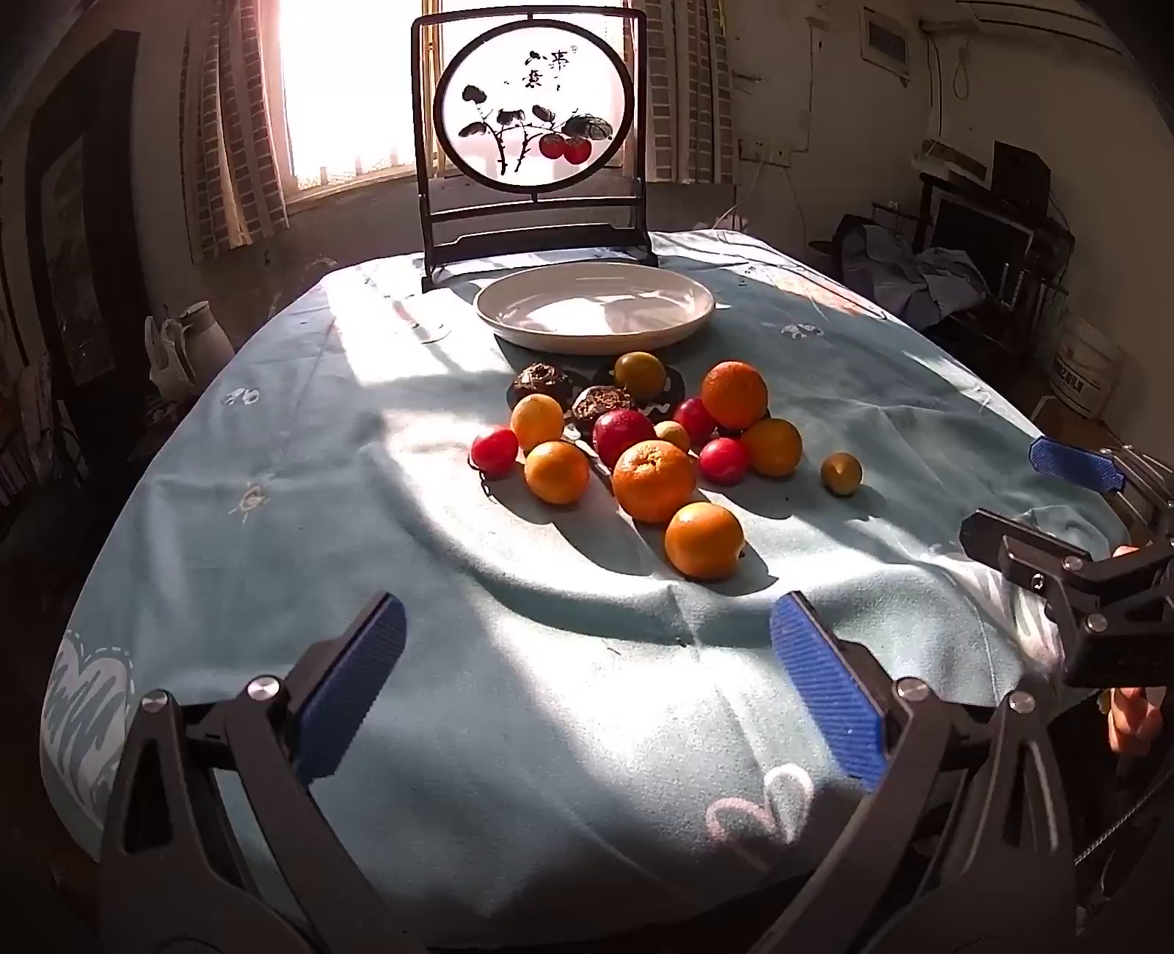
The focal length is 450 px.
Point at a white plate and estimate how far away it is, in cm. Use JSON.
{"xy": [577, 306], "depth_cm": 50.3}
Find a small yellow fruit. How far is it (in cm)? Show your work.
Position in the image: (536, 422)
Edge pixels: (514, 431), (561, 409)
Size in the image = sqrt((561 - 514)^2 + (431 - 409)^2) = 52 px
Real size ≈ 3.4 cm
Depth = focal length * real size / size in the image = 450 * 3.4 / 52 = 29.4 cm
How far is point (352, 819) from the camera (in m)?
0.12
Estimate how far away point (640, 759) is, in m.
0.14
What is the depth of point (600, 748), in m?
0.14
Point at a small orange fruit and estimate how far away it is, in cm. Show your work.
Position in the image: (731, 389)
Edge pixels: (715, 366), (754, 422)
Size in the image = sqrt((754 - 715)^2 + (422 - 366)^2) = 68 px
Real size ≈ 4.5 cm
Depth = focal length * real size / size in the image = 450 * 4.5 / 68 = 29.8 cm
